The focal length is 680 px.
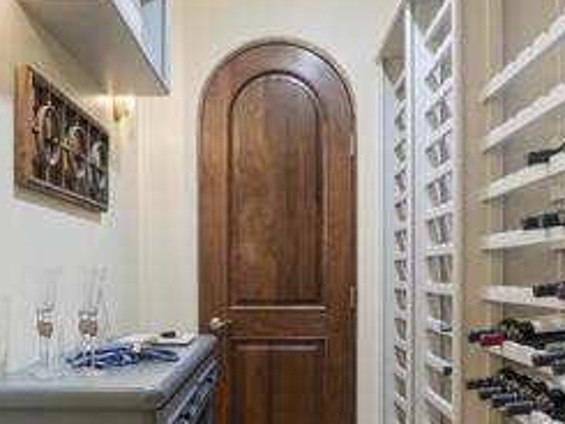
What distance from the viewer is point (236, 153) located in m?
3.64

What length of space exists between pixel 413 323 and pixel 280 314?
0.96 m

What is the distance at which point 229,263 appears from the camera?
3573 millimetres

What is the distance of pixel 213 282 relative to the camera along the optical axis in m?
3.55

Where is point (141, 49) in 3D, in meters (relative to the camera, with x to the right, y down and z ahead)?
(-0.44, -0.50, 2.23)

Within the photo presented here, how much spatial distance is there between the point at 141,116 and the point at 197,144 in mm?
316

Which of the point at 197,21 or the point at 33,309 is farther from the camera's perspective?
the point at 197,21

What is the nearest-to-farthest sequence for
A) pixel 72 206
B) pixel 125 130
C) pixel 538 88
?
pixel 538 88
pixel 72 206
pixel 125 130

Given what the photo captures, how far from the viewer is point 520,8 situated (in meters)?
1.98

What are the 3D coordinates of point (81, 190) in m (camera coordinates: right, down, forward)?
(-0.69, -0.06, 2.36)

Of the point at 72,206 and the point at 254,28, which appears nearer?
the point at 72,206

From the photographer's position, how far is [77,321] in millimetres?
2201

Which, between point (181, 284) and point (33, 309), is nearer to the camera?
point (33, 309)

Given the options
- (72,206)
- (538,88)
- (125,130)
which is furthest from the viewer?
(125,130)

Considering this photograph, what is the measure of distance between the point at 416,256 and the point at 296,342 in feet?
3.39

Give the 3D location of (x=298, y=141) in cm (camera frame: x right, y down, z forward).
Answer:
(8, -35, 366)

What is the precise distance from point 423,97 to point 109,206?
1336mm

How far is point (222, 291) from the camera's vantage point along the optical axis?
11.6 ft

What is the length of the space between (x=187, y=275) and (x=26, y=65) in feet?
6.13

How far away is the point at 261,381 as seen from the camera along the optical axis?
3.49 m

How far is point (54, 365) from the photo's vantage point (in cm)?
181

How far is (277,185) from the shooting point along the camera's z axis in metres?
3.62

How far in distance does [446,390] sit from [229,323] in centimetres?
146
